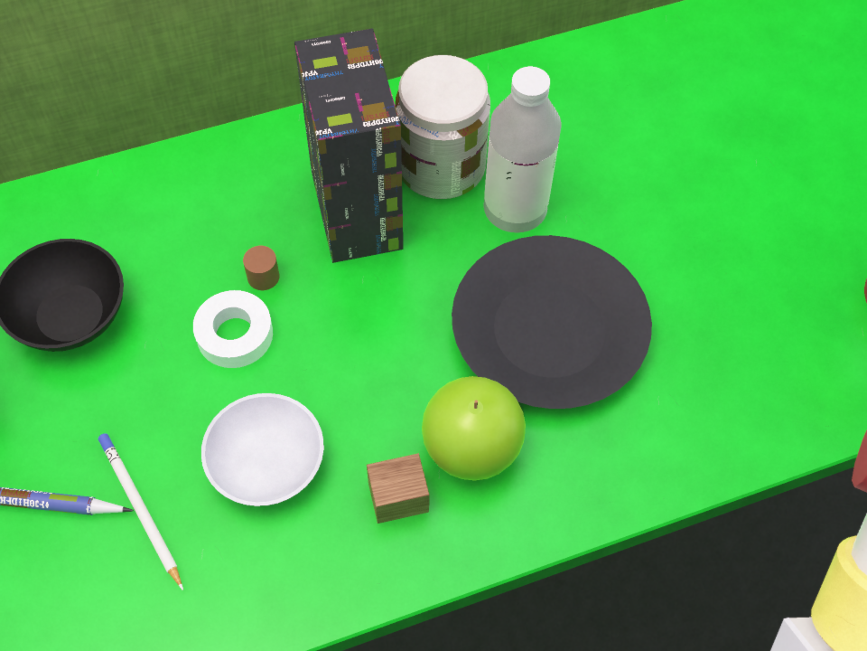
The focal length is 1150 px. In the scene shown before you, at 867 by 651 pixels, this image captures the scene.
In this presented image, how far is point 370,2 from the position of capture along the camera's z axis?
4.271 ft

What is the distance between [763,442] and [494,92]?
1.392 feet

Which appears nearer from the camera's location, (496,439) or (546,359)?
(496,439)

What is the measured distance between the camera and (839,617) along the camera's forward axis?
1.919 feet

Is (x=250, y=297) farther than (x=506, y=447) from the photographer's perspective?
Yes

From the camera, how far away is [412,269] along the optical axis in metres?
1.02

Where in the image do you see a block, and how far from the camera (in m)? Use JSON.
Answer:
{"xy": [398, 488], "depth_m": 0.876}

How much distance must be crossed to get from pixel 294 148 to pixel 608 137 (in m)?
0.30

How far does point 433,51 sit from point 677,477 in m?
0.69

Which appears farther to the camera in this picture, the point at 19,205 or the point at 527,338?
the point at 19,205

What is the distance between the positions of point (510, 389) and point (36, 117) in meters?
0.66

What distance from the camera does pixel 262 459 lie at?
36.33 inches

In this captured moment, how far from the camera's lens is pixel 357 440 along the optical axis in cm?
93.6

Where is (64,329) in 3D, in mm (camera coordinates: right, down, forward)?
(-314, 3, 980)

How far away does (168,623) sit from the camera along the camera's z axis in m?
0.86

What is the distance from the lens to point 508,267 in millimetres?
1006

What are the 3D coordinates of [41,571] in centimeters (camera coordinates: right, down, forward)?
(-30.0, 18.8, 88.0)

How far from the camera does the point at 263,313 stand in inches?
38.29
